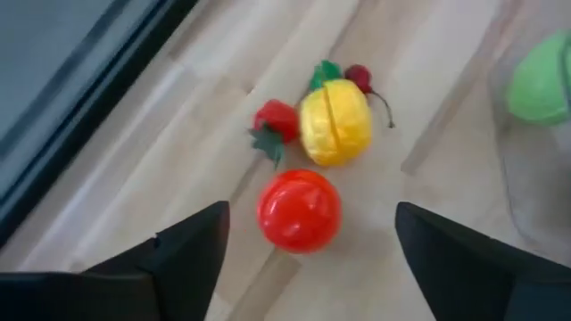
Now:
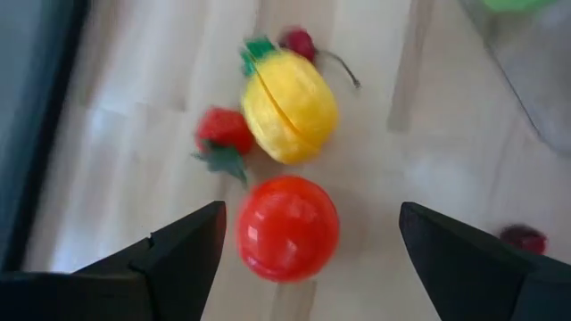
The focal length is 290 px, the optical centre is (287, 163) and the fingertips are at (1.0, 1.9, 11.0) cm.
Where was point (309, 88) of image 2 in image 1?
[358, 113]
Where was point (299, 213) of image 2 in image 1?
[313, 202]
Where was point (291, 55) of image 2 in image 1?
[353, 85]
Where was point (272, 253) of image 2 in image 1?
[281, 224]
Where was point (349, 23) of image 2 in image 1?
[402, 79]
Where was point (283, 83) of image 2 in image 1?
[341, 102]
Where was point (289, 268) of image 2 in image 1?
[289, 239]
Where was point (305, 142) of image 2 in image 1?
[339, 152]
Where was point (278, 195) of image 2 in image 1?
[302, 182]
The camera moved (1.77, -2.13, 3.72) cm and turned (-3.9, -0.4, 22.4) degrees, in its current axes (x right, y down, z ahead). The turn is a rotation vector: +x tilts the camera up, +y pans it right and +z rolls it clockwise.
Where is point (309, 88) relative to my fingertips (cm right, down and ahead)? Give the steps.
Match in image 1: (358, 113)
Lens distortion: small
Without the rotation = (358, 113) rotated by (3.9, 0.4, -22.4) degrees = (333, 69)
Parallax in x = 333 − 309 = 24 px
Pixels from centre = 333 − 287 = 46 px
Depth = (focal length × move right − pixels from centre × move ahead) / parallax = (290 × 1.77 − 46 × 3.72) / 24 = (513.3 − 171.12) / 24 = 342.18 / 24 = 14.3 cm
Right of the camera = (x − centre x) × depth / focal length = (309 − 287) × 14.3 / 290 = 1.1 cm
Down from the camera = (y − centre y) × depth / focal length = (88 − 163) × 14.3 / 290 = -3.7 cm
Offset = (right, down, depth) − fingertips = (1.1, -3.7, 14.3) − (1.0, 1.9, 11.0) = (0.1, -5.6, 3.3) cm
Would the fingertips close on that exact spot? no
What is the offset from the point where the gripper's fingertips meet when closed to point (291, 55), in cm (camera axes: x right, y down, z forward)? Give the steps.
Match in image 1: (353, 85)
Lens distortion: small
Without the rotation = (353, 85) rotated by (3.9, 0.4, -22.4) degrees = (317, 43)
Parallax in x = 317 − 291 = 26 px
Pixels from centre = 317 − 287 = 30 px
Depth = (focal length × move right − pixels from centre × move ahead) / parallax = (290 × 1.77 − 30 × 3.72) / 26 = (513.3 − 111.6) / 26 = 401.7 / 26 = 15.4 cm
Right of the camera = (x − centre x) × depth / focal length = (291 − 287) × 15.4 / 290 = 0.2 cm
Down from the camera = (y − centre y) × depth / focal length = (55 − 163) × 15.4 / 290 = -5.7 cm
Offset = (right, down, depth) − fingertips = (0.2, -5.7, 15.4) − (1.0, 1.9, 11.0) = (-0.8, -7.6, 4.4) cm
Would the fingertips close on that exact spot? no
